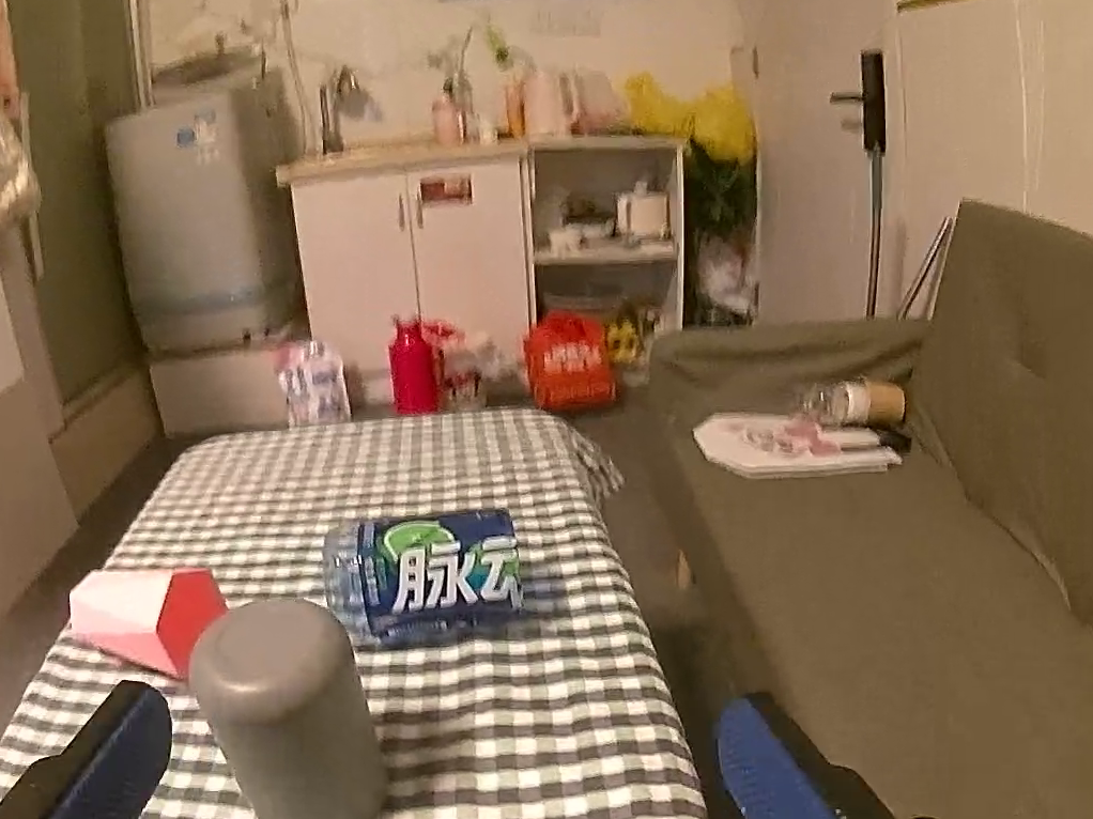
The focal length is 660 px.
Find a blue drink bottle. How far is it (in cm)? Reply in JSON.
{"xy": [428, 577], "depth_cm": 36.6}
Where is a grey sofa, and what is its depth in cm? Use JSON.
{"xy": [984, 593], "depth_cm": 62.3}
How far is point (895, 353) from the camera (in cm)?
100.0
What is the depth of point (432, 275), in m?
1.925
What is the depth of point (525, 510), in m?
0.512
